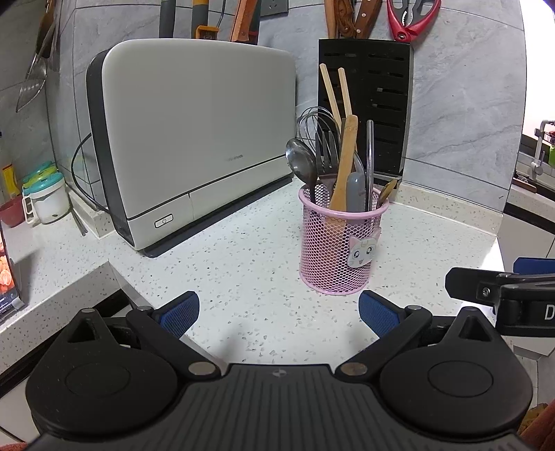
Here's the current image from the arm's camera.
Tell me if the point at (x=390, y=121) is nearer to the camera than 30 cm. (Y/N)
N
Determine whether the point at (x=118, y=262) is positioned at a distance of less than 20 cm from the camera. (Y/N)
N
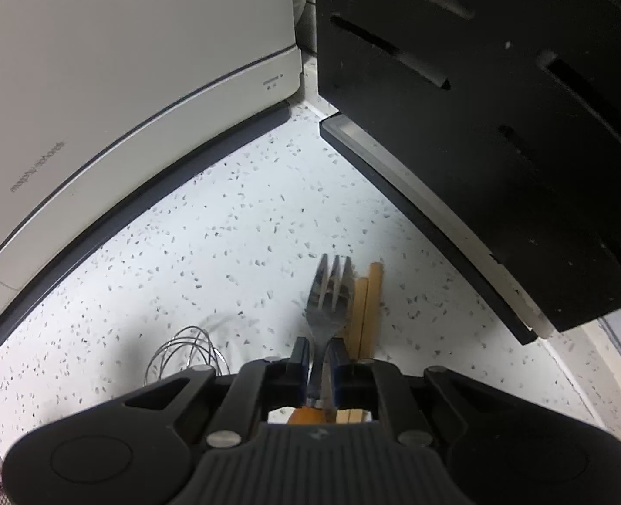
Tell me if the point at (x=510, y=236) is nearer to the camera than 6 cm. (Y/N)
N
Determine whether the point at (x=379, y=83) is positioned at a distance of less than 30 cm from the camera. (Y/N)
Y
